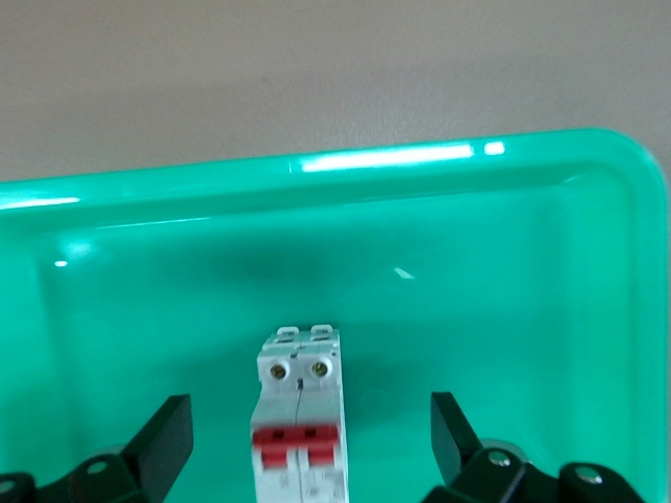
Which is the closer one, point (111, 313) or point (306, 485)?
point (306, 485)

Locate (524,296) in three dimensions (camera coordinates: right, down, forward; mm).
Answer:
(97, 22, 211)

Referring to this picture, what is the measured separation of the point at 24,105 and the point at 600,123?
0.287 metres

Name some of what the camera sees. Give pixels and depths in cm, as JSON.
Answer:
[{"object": "green tray", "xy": [472, 261], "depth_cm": 20.9}, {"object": "breaker", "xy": [299, 418], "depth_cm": 15.5}]

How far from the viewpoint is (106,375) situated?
0.713ft

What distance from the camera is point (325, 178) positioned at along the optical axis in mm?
176

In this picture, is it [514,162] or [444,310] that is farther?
[444,310]

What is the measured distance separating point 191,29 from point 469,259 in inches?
7.05

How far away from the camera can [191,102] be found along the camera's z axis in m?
0.200

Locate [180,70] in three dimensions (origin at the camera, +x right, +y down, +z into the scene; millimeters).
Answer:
(-77, -90, 198)

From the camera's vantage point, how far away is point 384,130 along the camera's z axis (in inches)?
7.95

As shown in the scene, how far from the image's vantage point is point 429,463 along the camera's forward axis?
0.728ft

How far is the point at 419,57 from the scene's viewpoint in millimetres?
198

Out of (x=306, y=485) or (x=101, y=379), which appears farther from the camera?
(x=101, y=379)

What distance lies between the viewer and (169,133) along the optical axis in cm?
20.2

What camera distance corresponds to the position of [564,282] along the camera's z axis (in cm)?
20.9

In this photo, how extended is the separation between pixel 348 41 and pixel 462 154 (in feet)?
0.267

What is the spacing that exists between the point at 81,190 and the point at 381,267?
0.470 feet
